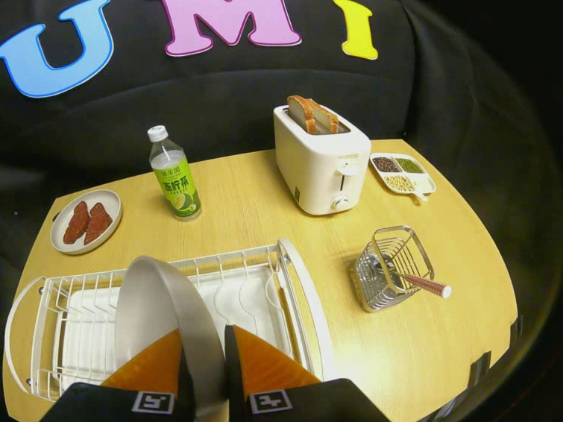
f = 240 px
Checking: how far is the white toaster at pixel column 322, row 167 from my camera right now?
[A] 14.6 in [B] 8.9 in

A

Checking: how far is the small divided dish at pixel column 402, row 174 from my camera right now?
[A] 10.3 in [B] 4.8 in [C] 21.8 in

C

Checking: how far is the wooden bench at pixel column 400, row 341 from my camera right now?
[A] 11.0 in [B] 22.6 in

A

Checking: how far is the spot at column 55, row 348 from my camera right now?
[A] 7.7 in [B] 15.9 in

A

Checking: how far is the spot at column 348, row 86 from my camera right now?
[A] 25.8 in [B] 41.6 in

A

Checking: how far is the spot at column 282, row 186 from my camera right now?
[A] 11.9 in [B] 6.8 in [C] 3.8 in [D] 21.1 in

D

